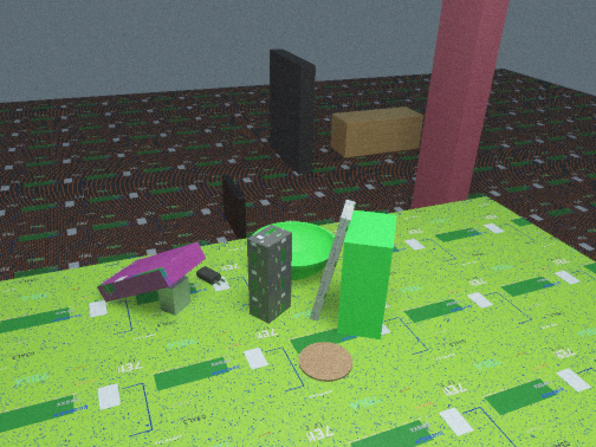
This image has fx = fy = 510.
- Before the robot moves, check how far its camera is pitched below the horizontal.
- About 28°.
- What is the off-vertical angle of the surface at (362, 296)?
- About 0°.
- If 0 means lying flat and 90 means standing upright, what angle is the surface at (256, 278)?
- About 90°.
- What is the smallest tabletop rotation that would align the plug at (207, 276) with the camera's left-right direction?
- About 40°.
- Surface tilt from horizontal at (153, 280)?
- About 90°.
